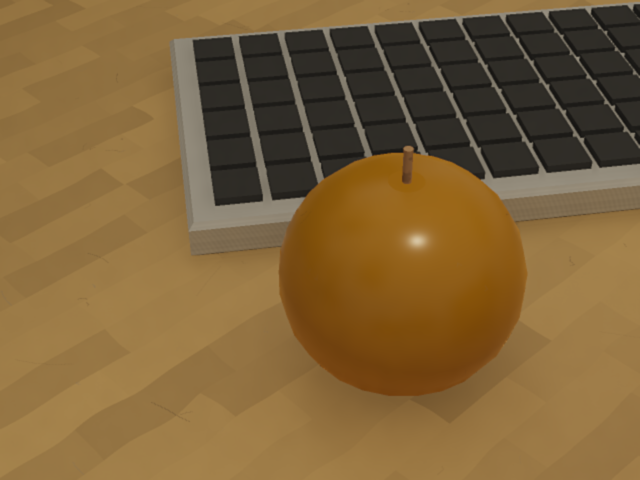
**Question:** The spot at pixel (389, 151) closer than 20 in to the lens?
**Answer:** yep

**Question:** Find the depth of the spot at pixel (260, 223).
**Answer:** 13.5 in

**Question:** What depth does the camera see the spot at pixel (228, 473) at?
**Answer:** 11.0 in

